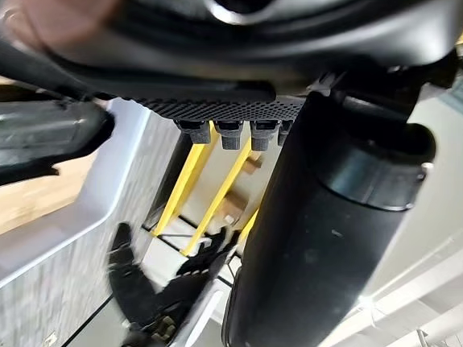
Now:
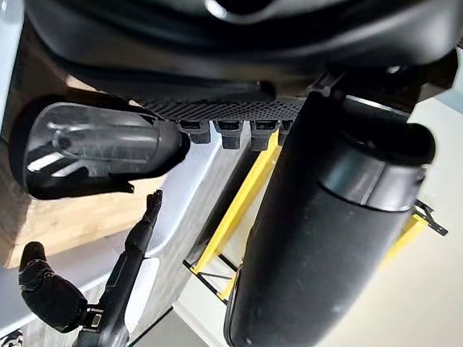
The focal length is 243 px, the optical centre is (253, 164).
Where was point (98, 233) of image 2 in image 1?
[36, 212]
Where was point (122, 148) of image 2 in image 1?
[40, 133]
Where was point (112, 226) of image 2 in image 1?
[48, 205]
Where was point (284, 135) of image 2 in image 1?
on the gripper
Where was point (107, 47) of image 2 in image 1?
on the gripper
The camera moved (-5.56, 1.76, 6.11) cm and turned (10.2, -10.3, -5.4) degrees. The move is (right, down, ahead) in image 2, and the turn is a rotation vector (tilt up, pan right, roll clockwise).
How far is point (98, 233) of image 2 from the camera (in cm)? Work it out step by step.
Match in image 1: (36, 212)
Lens distortion: small
Without the rotation = (36, 212) rotated by (-10.2, 10.3, 5.4) degrees = (93, 232)
Shift in x = 93 - 98 = -5 px, too small to triangulate
Estimated depth ≈ 50.7 cm
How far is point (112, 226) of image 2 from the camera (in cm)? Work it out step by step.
Match in image 1: (48, 205)
Lens distortion: small
Without the rotation = (48, 205) rotated by (-10.2, 10.3, 5.4) degrees = (103, 227)
Shift in x = 103 - 112 = -9 px, too small to triangulate
Estimated depth ≈ 52.9 cm
